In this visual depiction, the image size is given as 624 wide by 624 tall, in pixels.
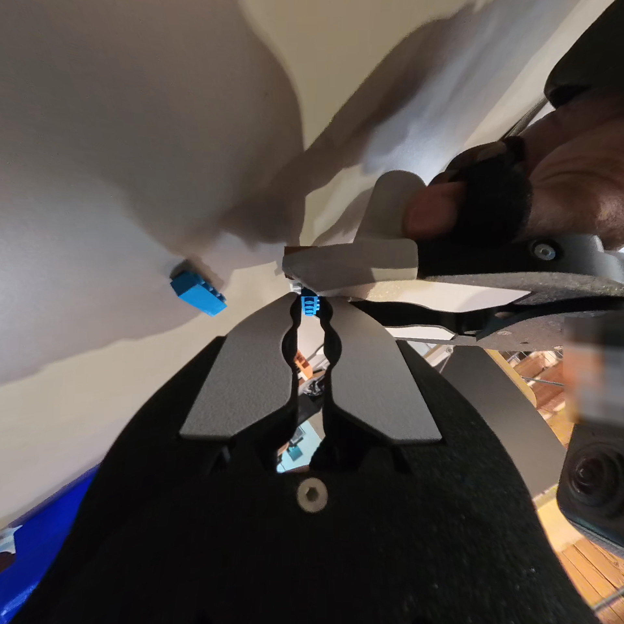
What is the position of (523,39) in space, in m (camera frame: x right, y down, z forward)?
(0.109, -0.140, 0.135)

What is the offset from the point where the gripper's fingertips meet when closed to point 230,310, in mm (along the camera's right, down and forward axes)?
(-51, 7, 20)

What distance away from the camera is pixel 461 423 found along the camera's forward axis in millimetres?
68

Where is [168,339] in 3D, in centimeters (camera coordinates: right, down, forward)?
(-7.9, 1.5, 14.5)

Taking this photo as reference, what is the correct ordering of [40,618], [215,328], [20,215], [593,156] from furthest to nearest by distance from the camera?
[215,328] → [593,156] → [20,215] → [40,618]

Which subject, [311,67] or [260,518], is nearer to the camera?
[260,518]

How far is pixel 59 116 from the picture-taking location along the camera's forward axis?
5.4 centimetres

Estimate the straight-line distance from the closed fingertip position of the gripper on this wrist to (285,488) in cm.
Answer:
10.3

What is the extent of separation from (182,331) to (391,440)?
12.7 cm

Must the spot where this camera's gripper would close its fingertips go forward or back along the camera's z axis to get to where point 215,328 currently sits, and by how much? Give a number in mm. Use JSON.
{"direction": "forward", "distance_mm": 26}

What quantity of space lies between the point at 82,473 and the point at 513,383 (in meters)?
0.691

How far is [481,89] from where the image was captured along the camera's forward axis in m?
0.147

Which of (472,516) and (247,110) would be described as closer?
(472,516)

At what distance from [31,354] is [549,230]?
19.1 centimetres

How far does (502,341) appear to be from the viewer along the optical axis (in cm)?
13.7

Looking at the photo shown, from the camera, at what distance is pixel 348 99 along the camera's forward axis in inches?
3.76

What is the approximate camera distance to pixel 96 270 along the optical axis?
8.6cm

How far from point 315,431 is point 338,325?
209.40 inches

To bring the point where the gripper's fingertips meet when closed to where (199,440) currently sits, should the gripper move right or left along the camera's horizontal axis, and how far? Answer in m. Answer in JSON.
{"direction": "left", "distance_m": 0.027}

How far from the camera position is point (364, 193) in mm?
156

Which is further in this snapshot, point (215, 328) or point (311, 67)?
point (215, 328)

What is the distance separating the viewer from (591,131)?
103mm

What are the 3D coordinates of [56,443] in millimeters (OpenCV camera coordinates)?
(-153, 79, 157)

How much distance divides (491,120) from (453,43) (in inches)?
4.34

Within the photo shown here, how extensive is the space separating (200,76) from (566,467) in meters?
0.194

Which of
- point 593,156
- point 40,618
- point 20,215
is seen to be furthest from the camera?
point 593,156

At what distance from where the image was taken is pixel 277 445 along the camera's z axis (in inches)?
2.98
